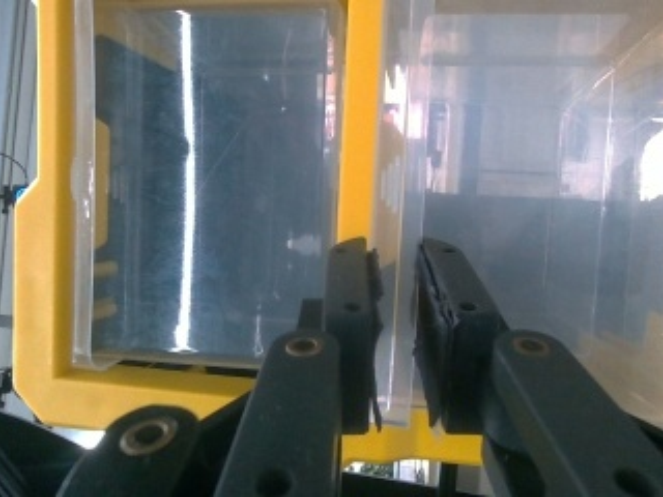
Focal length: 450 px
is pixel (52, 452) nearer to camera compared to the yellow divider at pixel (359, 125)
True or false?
False
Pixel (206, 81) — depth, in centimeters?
14.7
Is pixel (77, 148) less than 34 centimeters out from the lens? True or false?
True
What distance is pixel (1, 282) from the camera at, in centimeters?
230.0
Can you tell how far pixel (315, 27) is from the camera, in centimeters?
13.4
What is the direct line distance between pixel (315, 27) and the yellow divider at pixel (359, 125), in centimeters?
4.7
